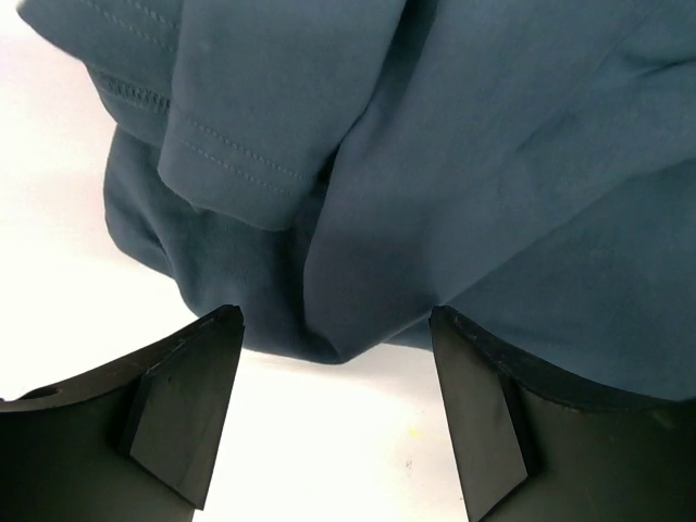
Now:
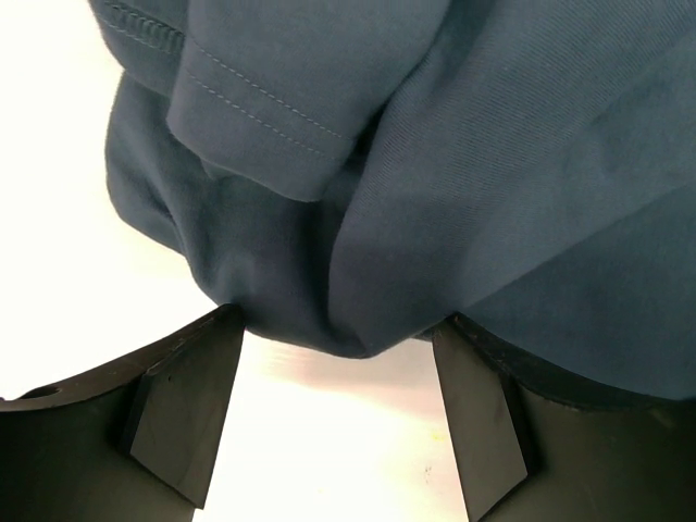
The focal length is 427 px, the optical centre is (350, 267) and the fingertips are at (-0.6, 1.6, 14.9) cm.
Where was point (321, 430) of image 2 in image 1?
[310, 427]
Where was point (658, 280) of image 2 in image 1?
[589, 280]
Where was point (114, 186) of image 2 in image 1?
[112, 220]
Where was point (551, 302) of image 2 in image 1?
[502, 306]
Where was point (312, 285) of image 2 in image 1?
[289, 300]
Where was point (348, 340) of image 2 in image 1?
[323, 349]
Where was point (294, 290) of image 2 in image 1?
[273, 306]
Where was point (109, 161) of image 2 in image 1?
[107, 199]
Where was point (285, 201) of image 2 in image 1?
[260, 230]
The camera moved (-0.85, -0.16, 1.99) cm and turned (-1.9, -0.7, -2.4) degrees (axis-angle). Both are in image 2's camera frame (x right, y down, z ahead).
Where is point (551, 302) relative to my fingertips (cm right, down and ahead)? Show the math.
Same point in image 1: (502, 306)
Lens distortion: small
Without the rotation = (502, 306) rotated by (1.9, 0.7, 2.4) degrees = (506, 298)
Shift in x = 506 - 551 = -45 px
Pixels from centre = 506 - 350 = 156 px
Depth = (focal length * move right - pixels from centre * move ahead) / shift = (427 * (-0.85) - 156 * 1.99) / (-45) = (-362.95 - 310.44) / (-45) = -673.39 / (-45) = 15.0 cm
Right of the camera = (x - centre x) * depth / focal length = (551 - 350) * 15.0 / 427 = 7.1 cm
Down from the camera = (y - centre y) * depth / focal length = (302 - 267) * 15.0 / 427 = 1.2 cm
From the fingertips = (right, down, depth) - fingertips = (7.1, 1.2, 15.0) - (-0.6, 1.6, 14.9) = (7.7, -0.4, 0.1) cm
Would the fingertips close on that exact spot? no
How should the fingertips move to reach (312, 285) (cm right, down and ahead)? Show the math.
Same point in image 1: (289, 300)
Lens distortion: small
Without the rotation = (289, 300) rotated by (1.9, 0.7, 2.4) degrees = (293, 283)
Shift in x = 293 - 312 = -19 px
Pixels from centre = 293 - 350 = -57 px
Depth = (focal length * move right - pixels from centre * move ahead) / shift = (427 * (-0.85) - (-57) * 1.99) / (-19) = (-362.95 - (-113.43)) / (-19) = -249.52 / (-19) = 13.1 cm
Right of the camera = (x - centre x) * depth / focal length = (312 - 350) * 13.1 / 427 = -1.2 cm
Down from the camera = (y - centre y) * depth / focal length = (285 - 267) * 13.1 / 427 = 0.6 cm
From the fingertips = (right, down, depth) - fingertips = (-1.2, 0.6, 13.1) - (-0.6, 1.6, 14.9) = (-0.6, -1.0, -1.8) cm
Would the fingertips close on that exact spot? no
